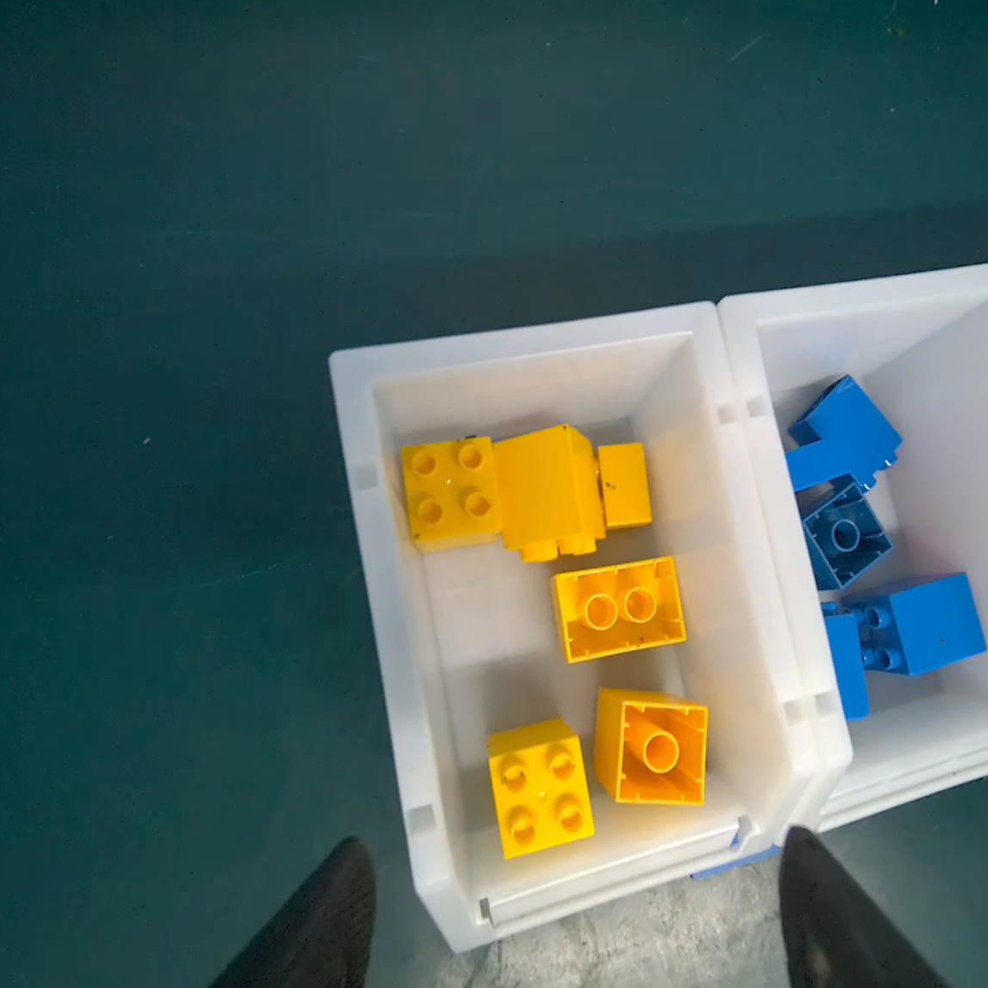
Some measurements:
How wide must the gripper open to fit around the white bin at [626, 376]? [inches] about 4.7 in
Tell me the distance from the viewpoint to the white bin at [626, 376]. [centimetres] about 20.8 cm
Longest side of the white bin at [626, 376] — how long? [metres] about 0.183 m
